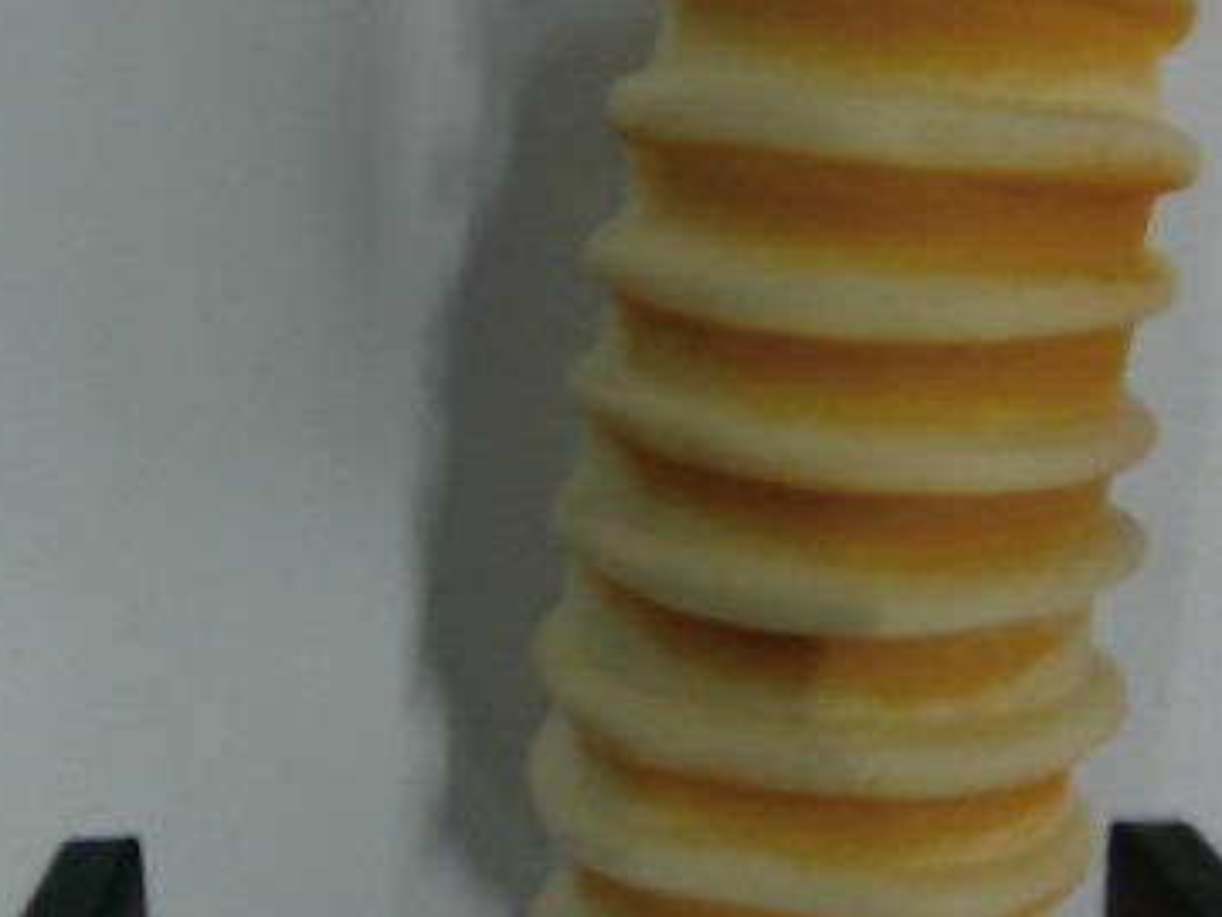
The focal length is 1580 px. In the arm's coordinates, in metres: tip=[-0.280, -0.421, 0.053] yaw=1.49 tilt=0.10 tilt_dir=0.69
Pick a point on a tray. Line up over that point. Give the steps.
Tray: pixel (11, 168)
Going straight down, the gripper lands at: (594, 787)
Offset right in the image ≈ -0.066 m
Offset up in the image ≈ 0.068 m
Image right, in the arm's axes = (cos(yaw), sin(yaw)) = (cos(1.49), sin(1.49)) = (0.081, 0.997)
Image up, in the arm's axes = (-sin(yaw), cos(yaw)) = (-0.997, 0.081)
Move = offset right × image right + offset up × image up = -0.066 × (0.081, 0.997) + 0.068 × (-0.997, 0.081) = (-0.073, -0.060) m
New position = tip + move = (-0.280, -0.421) + (-0.073, -0.060) = (-0.353, -0.481) m
Length of the move = √((-0.073)² + (-0.060)²) = 0.094 m
Already lined up (within 0.02 m)? 0.094 ≥ 0.02, so no
